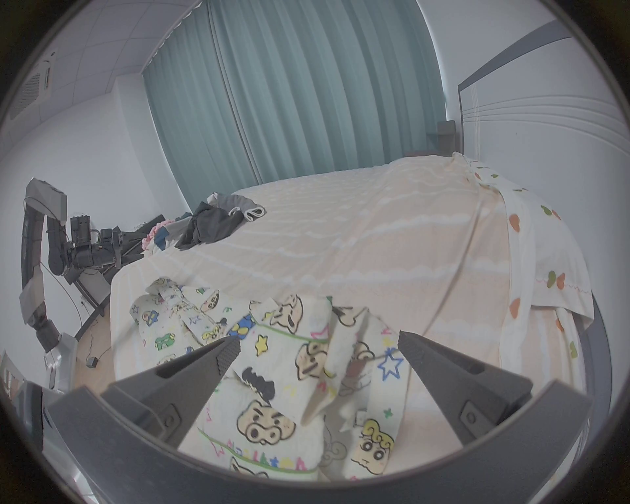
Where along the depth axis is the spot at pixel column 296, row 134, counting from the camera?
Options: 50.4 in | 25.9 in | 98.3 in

50.4 in

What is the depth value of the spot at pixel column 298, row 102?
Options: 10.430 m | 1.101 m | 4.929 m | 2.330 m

1.101 m

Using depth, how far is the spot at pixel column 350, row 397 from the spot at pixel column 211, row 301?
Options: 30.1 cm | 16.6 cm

30.1 cm

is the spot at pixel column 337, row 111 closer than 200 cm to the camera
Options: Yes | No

Yes

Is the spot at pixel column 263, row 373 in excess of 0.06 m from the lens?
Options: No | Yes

Yes

